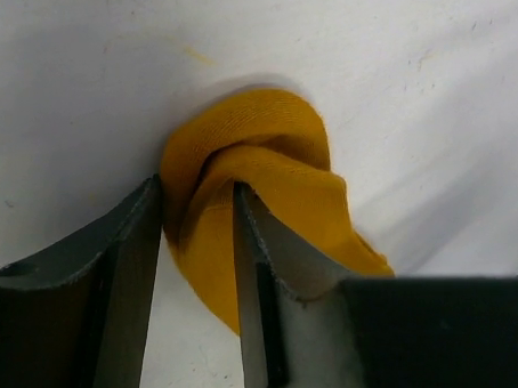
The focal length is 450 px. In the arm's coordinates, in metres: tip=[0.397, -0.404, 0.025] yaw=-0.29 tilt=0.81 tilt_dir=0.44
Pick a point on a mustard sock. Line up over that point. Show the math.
Mustard sock: at (262, 138)
Where the gripper would land: (196, 189)
Gap right in the image ≈ 0.028 m
Gap up in the image ≈ 0.012 m
Image right, in the arm's axes = (cos(yaw), sin(yaw)) = (cos(-0.29), sin(-0.29)) = (0.958, -0.286)
Image up, in the arm's axes = (-sin(yaw), cos(yaw)) = (0.286, 0.958)
Move = gap right × image right + gap up × image up = 0.028 × (0.958, -0.286) + 0.012 × (0.286, 0.958) = (0.030, 0.003) m
New position = tip + move = (0.397, -0.404) + (0.030, 0.003) = (0.427, -0.401) m
Length of the move = √(0.030² + 0.003²) = 0.030 m
Lined up to begin with (within 0.02 m)? 0.030 ≥ 0.02, so no
